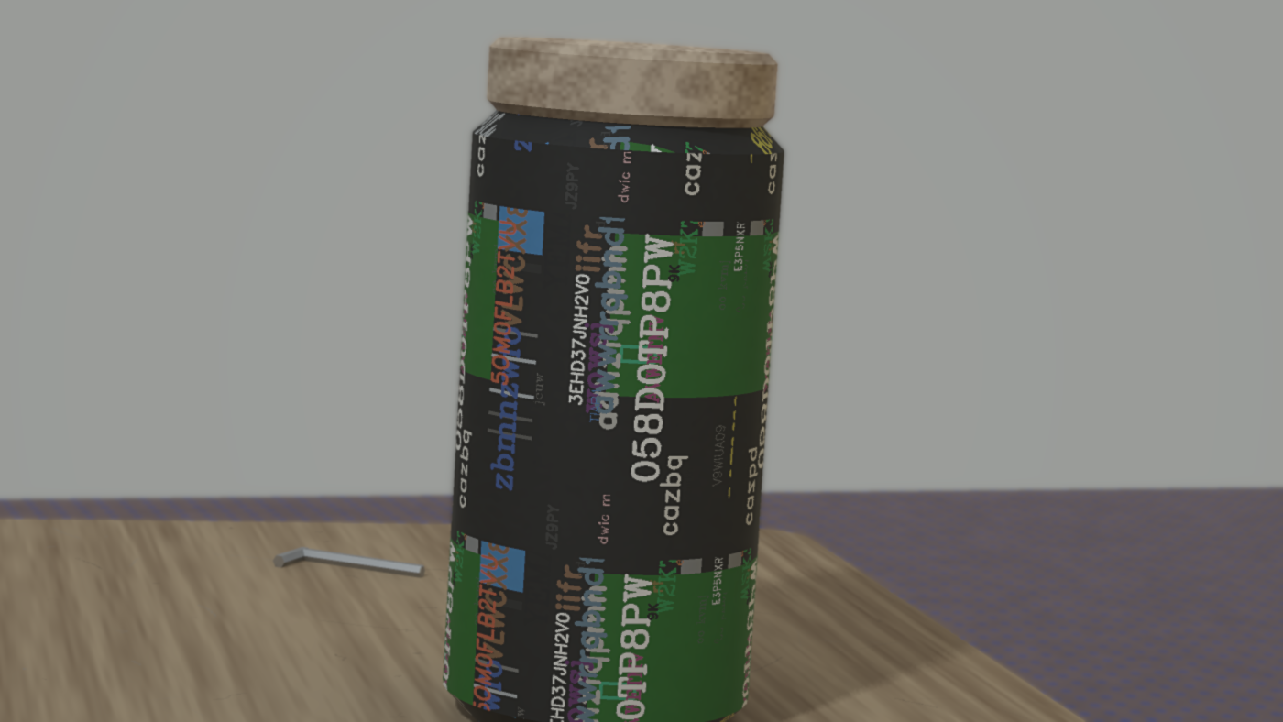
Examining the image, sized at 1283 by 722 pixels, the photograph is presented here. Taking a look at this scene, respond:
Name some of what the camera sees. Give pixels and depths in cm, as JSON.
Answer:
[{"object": "hex key", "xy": [348, 562], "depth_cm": 75.3}]

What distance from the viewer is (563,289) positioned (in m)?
0.576

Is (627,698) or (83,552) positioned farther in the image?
(83,552)

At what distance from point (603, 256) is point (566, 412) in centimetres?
3.3

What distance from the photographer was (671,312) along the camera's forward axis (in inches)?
22.70

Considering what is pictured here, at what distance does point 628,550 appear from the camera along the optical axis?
0.582m

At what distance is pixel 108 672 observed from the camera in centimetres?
63.0

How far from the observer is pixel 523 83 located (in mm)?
581

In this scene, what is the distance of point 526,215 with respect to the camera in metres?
0.579

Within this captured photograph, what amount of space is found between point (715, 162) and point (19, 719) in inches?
7.15

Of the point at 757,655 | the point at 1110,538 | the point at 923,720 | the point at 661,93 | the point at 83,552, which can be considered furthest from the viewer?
the point at 1110,538

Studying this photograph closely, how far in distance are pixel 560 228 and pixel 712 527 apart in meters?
0.069

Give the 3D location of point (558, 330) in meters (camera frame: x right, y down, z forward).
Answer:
(-0.017, -0.006, 0.577)

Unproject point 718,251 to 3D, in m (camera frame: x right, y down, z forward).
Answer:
(0.016, -0.022, 0.580)

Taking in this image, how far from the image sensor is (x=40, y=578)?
719 millimetres

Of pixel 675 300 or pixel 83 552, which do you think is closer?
pixel 675 300

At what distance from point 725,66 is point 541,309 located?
6.1 centimetres

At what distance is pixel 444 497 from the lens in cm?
523.9
